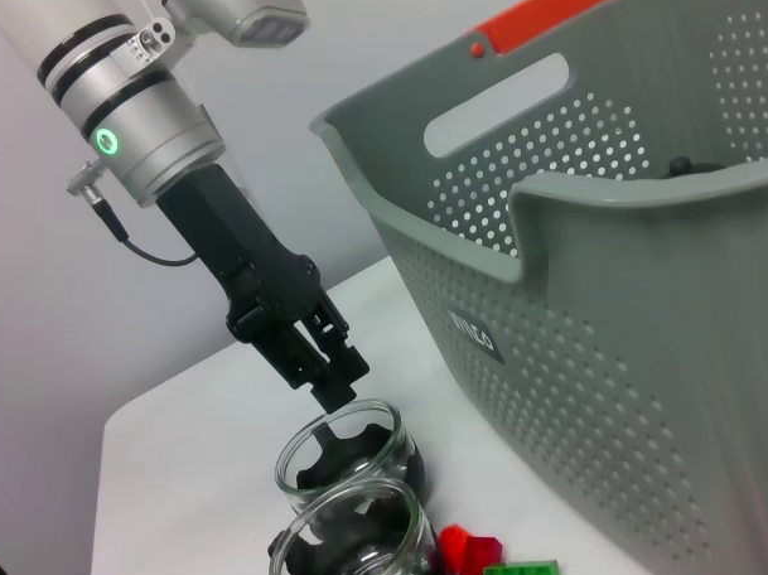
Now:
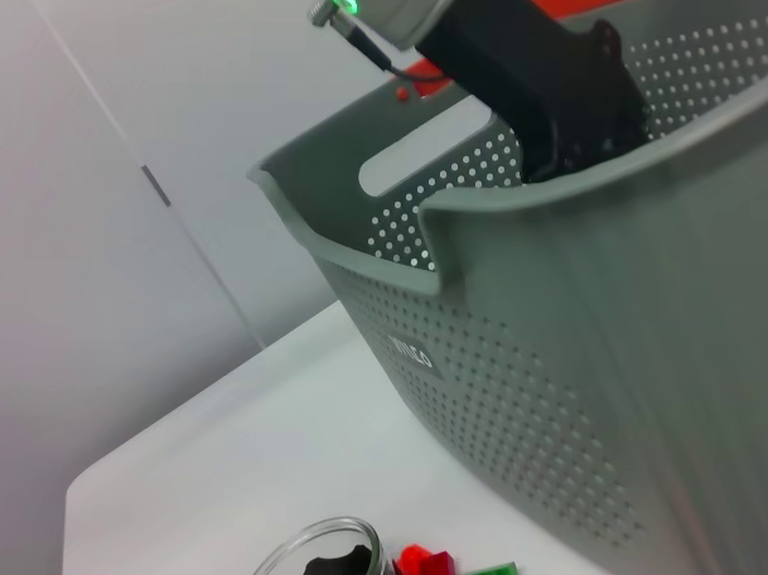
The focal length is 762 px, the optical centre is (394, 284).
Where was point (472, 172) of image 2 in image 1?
[542, 138]
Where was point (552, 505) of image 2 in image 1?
[610, 506]
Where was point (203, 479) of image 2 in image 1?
[243, 429]
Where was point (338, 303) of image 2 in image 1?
[389, 261]
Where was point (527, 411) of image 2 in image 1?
[598, 412]
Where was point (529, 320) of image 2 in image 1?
[617, 323]
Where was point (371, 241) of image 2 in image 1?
[431, 204]
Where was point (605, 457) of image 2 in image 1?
[684, 473]
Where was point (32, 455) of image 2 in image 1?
[76, 387]
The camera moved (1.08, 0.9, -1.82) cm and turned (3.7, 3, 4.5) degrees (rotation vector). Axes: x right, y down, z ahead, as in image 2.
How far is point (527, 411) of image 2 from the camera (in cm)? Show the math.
Match in image 1: (598, 412)
Lens distortion: small
Without the rotation = (598, 412) rotated by (-3.7, -3, -4.5) degrees = (569, 446)
Shift in x = 569 - 527 = 42 px
Pixels from centre = 569 - 394 = 175 px
Depth = (focal length * move right - pixels from centre * move ahead) / shift = (762 * 1.08 - 175 * (-1.82)) / 42 = (822.96 - (-318.5)) / 42 = 1141.46 / 42 = 27.2 cm
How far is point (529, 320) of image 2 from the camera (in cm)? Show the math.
Match in image 1: (617, 323)
Lens distortion: small
Without the rotation = (617, 323) rotated by (-3.7, -3, -4.5) degrees = (580, 356)
Shift in x = 580 - 529 = 51 px
Pixels from centre = 580 - 394 = 186 px
Depth = (focal length * move right - pixels from centre * move ahead) / shift = (762 * 1.08 - 186 * (-1.82)) / 51 = (822.96 - (-338.52)) / 51 = 1161.48 / 51 = 22.8 cm
